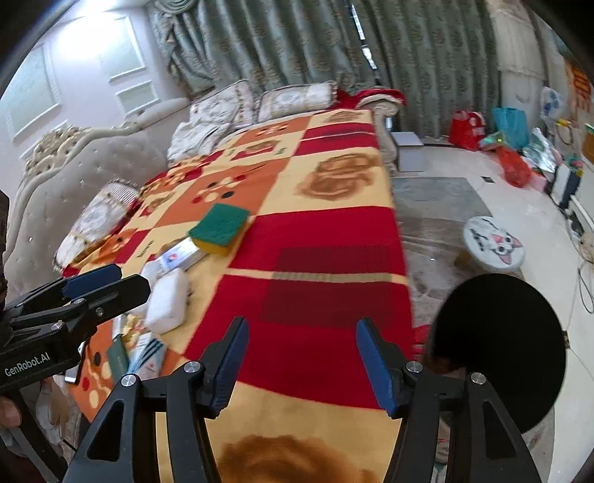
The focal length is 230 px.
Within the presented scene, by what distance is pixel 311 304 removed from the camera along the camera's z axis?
24.2 centimetres

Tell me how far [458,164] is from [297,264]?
5.390 ft

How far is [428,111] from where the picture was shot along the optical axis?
1437mm

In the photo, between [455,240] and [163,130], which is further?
[163,130]

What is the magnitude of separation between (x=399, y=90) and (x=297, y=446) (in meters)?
2.232

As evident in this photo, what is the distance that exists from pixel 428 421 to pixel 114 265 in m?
0.227

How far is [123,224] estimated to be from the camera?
912mm

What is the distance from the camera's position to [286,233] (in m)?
0.336

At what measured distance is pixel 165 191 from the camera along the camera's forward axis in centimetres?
97.9

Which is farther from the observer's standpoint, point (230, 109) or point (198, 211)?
point (230, 109)

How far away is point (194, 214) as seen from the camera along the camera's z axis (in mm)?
476

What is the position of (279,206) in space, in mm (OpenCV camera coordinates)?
(-33, -101, 393)

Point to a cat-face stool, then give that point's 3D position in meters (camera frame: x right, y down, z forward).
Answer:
(493, 241), at (0.671, -0.078, 0.572)

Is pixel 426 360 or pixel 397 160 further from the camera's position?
pixel 397 160

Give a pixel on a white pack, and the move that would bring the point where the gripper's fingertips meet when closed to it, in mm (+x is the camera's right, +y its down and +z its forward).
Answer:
(167, 301), offset (-167, 10, 124)

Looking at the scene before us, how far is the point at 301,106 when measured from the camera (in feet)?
4.347

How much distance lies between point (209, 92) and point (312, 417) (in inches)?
99.27

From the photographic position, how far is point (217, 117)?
155.0cm

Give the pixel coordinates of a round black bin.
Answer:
[497,345]

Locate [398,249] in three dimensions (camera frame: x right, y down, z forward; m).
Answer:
(0.124, -0.018, 0.264)
